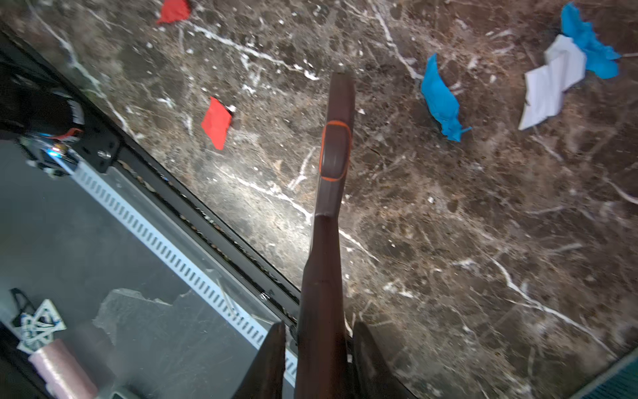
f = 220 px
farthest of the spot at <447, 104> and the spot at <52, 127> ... spot at <52, 127>
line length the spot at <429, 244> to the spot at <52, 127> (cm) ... 59.2
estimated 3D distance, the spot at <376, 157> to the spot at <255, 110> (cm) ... 19.0
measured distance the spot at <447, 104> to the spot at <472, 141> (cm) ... 5.7
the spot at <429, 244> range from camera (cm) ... 31.9
